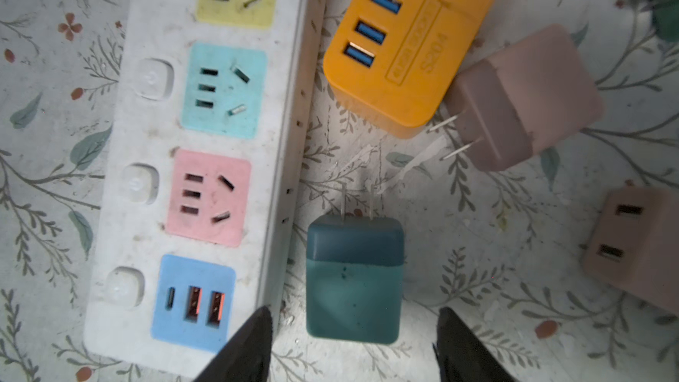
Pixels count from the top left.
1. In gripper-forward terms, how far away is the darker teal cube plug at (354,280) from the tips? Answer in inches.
0.6in
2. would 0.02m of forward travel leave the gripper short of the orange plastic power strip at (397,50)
yes
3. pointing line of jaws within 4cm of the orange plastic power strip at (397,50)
no
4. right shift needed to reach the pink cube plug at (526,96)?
yes
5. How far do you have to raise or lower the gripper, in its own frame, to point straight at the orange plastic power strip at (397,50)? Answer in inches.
up by 3.3in
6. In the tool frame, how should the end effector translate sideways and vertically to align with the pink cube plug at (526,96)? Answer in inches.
right by 2.6in, then up by 2.7in
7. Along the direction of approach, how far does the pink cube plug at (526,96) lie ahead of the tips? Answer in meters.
0.040m
